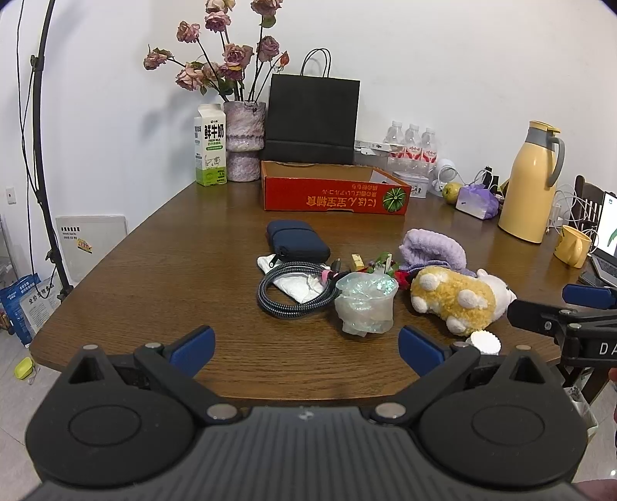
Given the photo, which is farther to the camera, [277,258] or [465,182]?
[465,182]

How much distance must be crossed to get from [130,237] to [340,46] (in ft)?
2.665

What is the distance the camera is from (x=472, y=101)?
799mm

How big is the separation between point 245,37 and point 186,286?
2.705 feet

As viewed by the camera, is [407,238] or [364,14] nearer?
[407,238]

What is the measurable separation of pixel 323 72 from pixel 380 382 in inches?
34.60

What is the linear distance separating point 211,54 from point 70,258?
3.520 ft

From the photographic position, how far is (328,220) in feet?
1.838

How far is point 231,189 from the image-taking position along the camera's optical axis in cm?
72.6

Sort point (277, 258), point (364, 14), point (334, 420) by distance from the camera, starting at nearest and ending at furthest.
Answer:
1. point (334, 420)
2. point (277, 258)
3. point (364, 14)

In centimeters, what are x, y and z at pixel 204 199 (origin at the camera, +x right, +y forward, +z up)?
(-24.5, 64.5, 13.9)

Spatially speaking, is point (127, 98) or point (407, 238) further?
point (127, 98)

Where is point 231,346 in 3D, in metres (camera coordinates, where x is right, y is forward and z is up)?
(-0.070, 0.250, -0.082)

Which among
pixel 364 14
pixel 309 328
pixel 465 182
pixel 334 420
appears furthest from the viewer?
pixel 465 182

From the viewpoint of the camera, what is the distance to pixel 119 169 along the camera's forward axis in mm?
871

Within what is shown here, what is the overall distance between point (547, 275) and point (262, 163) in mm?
707

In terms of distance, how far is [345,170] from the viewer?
2.594 feet

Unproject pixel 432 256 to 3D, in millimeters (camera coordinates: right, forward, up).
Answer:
(175, 374, 2)

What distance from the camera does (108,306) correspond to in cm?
27.3

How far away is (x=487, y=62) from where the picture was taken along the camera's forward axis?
2.364ft

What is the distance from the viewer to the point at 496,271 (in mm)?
425

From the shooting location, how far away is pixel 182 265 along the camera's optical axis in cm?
36.9
